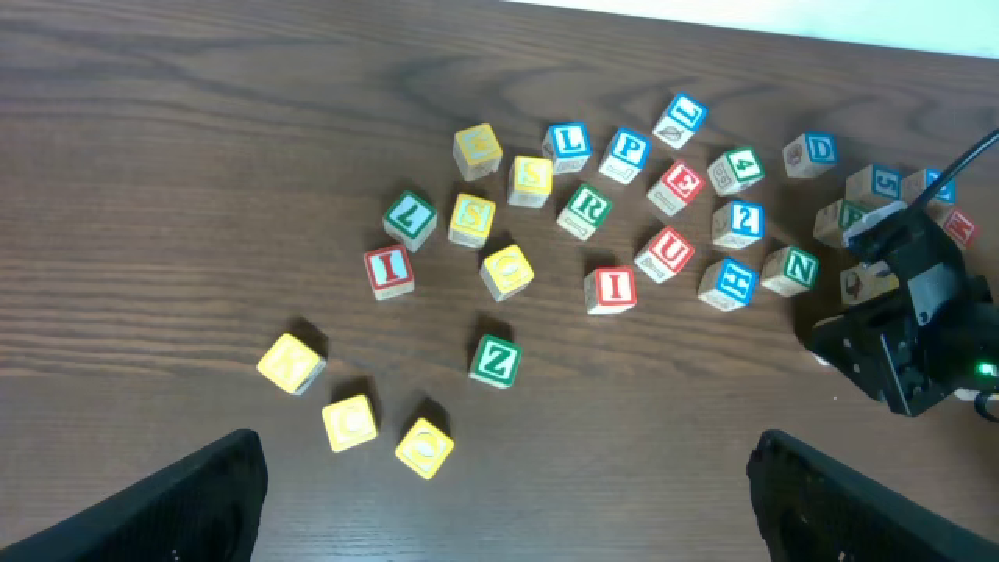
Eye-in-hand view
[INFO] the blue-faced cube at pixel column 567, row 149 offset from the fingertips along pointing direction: 348 mm
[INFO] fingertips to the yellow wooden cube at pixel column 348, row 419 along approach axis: 191 mm
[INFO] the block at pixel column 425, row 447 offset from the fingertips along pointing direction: 186 mm
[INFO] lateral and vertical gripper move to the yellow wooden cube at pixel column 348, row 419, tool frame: 102 mm to the left; 158 mm down
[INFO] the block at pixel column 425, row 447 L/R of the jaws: left
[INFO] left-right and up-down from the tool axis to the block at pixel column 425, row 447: 52 mm to the left; 178 mm down
